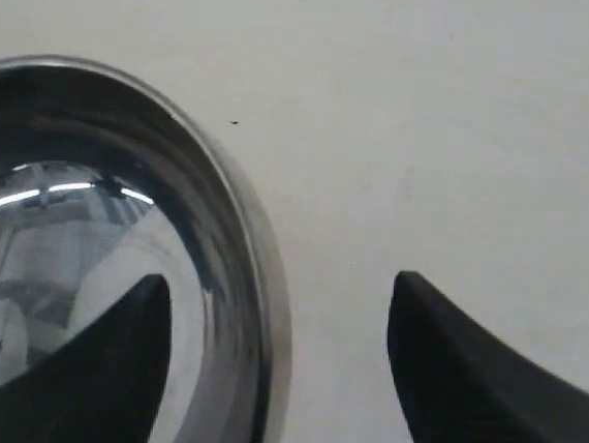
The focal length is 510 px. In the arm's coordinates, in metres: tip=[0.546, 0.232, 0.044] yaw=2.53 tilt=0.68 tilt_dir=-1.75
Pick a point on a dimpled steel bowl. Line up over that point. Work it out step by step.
Dimpled steel bowl: at (90, 189)
Spot straight below the gripper: (319, 308)
Error right in the image ≈ -0.083 m
Error up in the image ≈ 0.040 m
Image right, in the arm's axes = (cos(yaw), sin(yaw)) = (cos(2.53), sin(2.53)) = (-0.819, 0.574)
Image up, in the arm's axes = (-sin(yaw), cos(yaw)) = (-0.574, -0.819)
Move = error right * image right + error up * image up = -0.083 * (-0.819, 0.574) + 0.040 * (-0.574, -0.819) = (0.045, -0.080) m
Goal = tip + move = (0.546, 0.232) + (0.045, -0.080) = (0.591, 0.152) m
Distance to move = sqrt(0.045^2 + (-0.080)^2) = 0.092 m
Lined up to begin with (within 0.02 m)? 0.092 >= 0.02, so no
